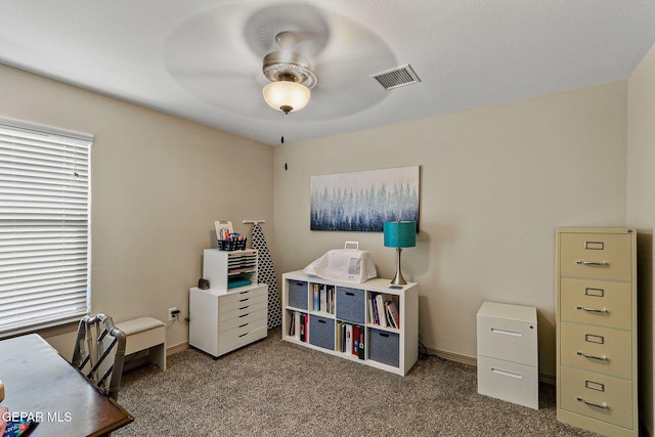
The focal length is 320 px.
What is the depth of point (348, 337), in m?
3.041
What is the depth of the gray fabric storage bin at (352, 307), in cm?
300.2
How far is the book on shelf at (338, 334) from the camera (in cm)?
309.6
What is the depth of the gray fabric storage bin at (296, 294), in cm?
339.4
